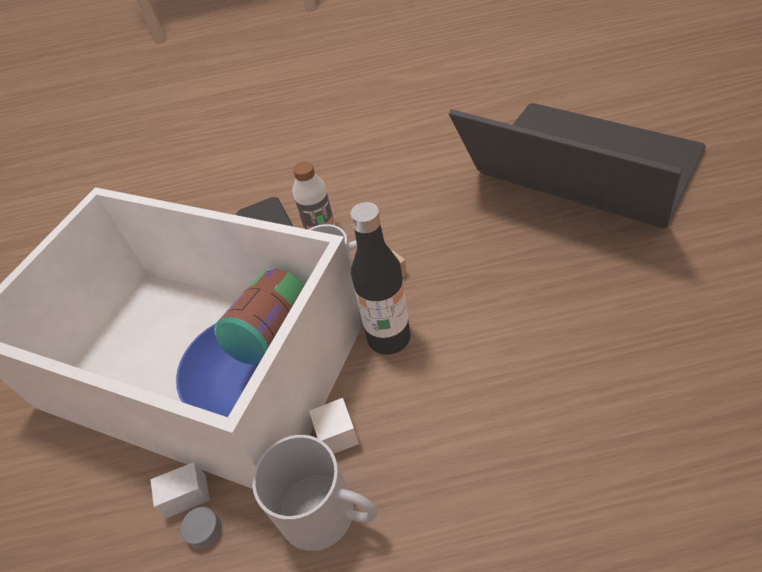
1. Could you work out the distance between the mug @ (301,488) and the block @ (179,490)? A rough figure will do.
135 millimeters
2. Of pixel (241,277) and the block @ (179,490), which has the smaller depth?
The block @ (179,490)
3. What's the camera's distance to the cube @ (334,426)? A rough figure will do.
671 millimeters
4. Could you estimate how far pixel (612,140) is from the camera? A rough figure will do.
980 millimeters
